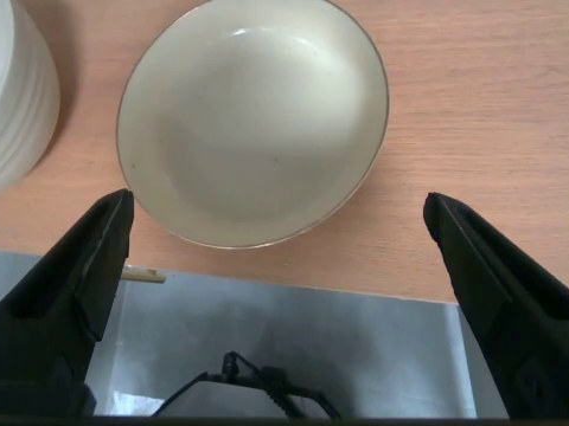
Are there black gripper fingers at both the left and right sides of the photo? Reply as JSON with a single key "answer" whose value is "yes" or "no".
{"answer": "yes"}
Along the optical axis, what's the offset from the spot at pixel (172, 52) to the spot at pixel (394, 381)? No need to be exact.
68 centimetres.
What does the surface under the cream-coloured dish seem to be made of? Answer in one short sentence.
It seems to be made of wood or a wood-look laminate.
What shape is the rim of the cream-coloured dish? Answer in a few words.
Round, roughly circular
